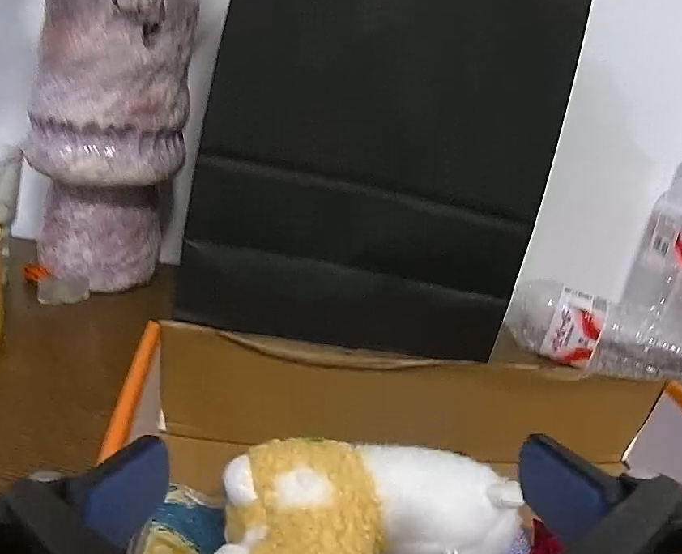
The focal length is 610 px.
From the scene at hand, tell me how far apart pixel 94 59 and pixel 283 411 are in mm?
275

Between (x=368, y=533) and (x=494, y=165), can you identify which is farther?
(x=494, y=165)

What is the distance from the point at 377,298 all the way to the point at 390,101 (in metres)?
0.15

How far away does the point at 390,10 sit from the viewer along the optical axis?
0.40 m

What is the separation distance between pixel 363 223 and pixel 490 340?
5.54 inches

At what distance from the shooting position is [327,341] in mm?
466

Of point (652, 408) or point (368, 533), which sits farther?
point (652, 408)

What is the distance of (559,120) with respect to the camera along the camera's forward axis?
1.346ft

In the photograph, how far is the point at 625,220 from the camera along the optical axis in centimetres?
56.5

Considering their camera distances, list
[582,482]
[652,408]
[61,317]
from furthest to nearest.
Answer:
[61,317], [652,408], [582,482]

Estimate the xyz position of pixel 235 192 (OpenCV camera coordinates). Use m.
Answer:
(-0.076, -0.061, 0.429)

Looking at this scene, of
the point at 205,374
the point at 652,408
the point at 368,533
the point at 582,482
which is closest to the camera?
the point at 582,482

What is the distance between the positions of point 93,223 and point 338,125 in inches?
8.04

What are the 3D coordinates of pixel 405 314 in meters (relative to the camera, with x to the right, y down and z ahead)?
(0.049, 0.029, 0.463)

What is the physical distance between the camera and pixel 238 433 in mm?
332

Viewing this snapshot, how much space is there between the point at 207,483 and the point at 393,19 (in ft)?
1.06

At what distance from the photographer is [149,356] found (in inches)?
10.77

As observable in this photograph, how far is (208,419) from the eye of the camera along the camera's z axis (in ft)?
1.07

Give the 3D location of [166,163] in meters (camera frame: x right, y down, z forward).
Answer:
(-0.134, -0.088, 0.446)

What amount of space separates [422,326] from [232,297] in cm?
14.8

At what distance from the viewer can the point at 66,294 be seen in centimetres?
44.4

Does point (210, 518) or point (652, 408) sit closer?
point (210, 518)

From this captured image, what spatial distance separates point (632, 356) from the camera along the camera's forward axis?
0.49 m
